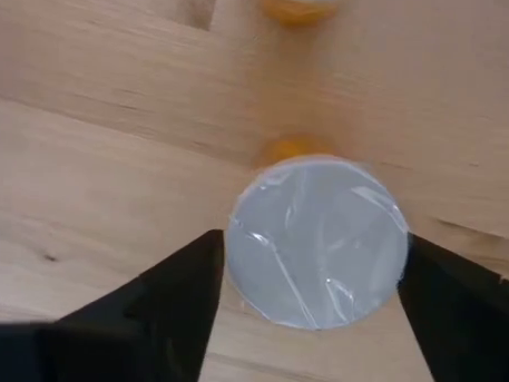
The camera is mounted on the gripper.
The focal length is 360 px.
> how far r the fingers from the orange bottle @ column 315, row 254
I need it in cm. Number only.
2.1
